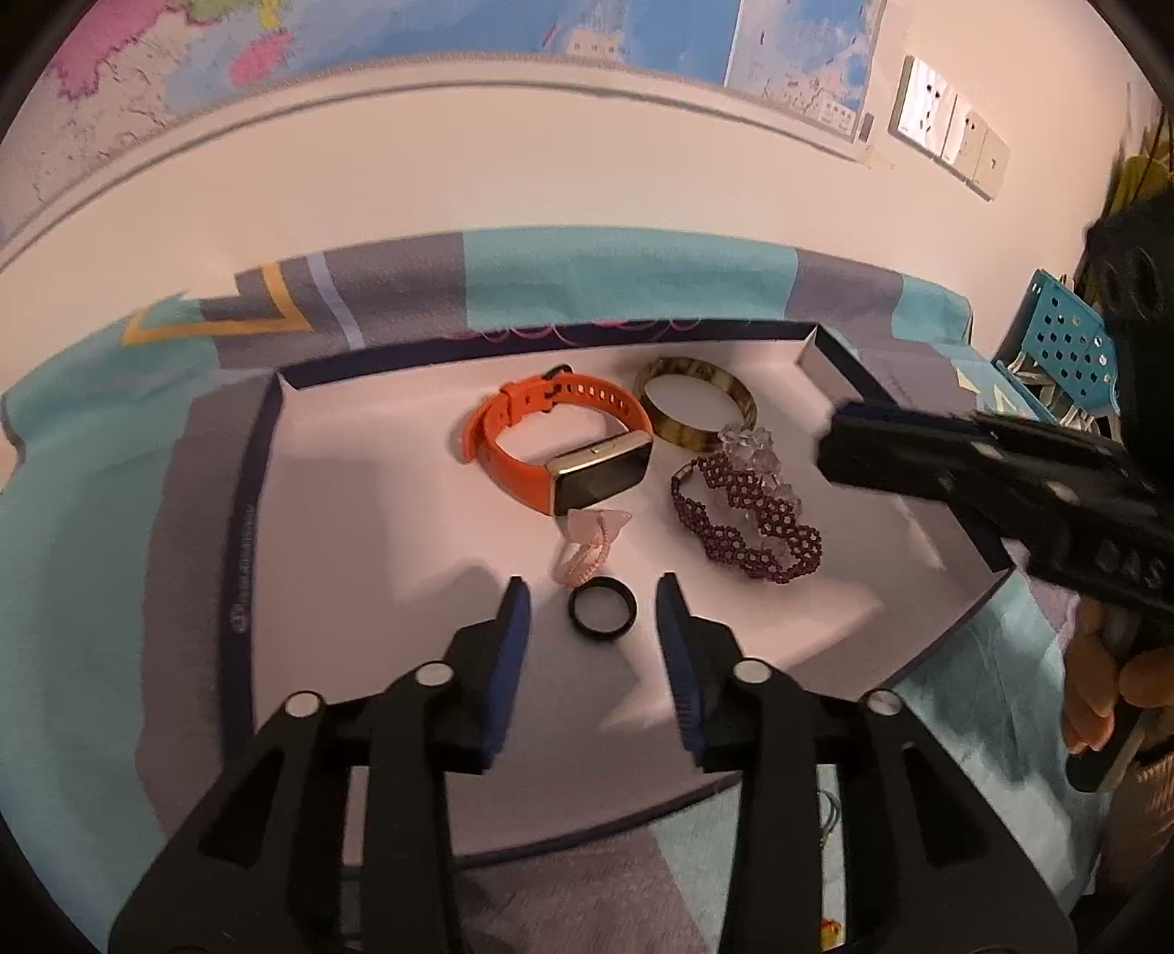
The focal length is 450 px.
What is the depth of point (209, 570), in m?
0.105
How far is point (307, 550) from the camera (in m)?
0.138
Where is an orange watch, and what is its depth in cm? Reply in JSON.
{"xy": [585, 475], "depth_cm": 15.3}
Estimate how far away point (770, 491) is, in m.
0.161
